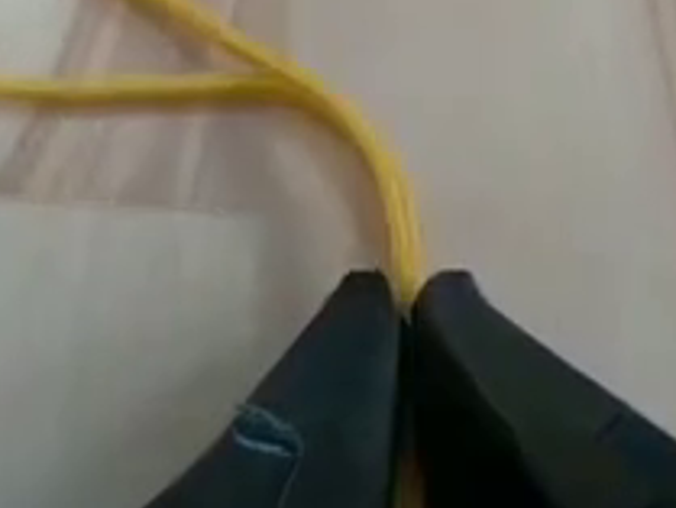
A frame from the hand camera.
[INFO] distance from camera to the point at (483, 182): 125 millimeters
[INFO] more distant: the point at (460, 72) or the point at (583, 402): The point at (460, 72)
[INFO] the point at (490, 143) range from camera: 127 millimeters
